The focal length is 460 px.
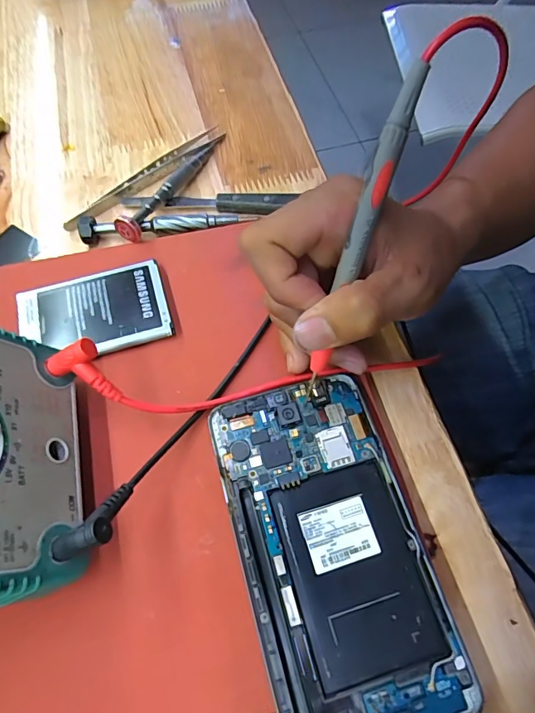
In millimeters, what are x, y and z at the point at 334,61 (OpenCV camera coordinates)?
(249, -1097, 1692)

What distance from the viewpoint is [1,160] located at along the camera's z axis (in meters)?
0.330

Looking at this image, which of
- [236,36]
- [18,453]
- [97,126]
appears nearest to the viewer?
[18,453]

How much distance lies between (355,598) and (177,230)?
0.226 m

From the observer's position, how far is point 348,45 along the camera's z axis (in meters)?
1.725

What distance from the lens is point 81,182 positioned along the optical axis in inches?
12.63

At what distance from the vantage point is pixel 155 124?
0.349 metres

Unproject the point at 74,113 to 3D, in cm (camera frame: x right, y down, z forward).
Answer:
(-14.7, -18.5, 35.1)

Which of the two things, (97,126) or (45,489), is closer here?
(45,489)

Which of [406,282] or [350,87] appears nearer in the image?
[406,282]

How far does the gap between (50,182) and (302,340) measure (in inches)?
9.34

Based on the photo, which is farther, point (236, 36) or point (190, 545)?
point (236, 36)

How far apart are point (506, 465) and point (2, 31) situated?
61.4 cm

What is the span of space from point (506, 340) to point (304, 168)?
0.261 meters

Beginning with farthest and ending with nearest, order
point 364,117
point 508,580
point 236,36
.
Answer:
point 364,117 → point 236,36 → point 508,580

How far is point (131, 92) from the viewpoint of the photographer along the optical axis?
362 mm

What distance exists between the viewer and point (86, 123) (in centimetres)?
34.6

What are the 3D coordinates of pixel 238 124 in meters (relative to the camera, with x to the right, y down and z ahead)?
(-0.022, -0.175, 0.346)

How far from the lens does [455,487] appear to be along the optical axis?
0.739 feet

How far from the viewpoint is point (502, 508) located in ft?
1.168

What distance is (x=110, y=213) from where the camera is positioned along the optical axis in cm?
30.8

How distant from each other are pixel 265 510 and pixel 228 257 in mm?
150

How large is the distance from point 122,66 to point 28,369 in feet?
0.977
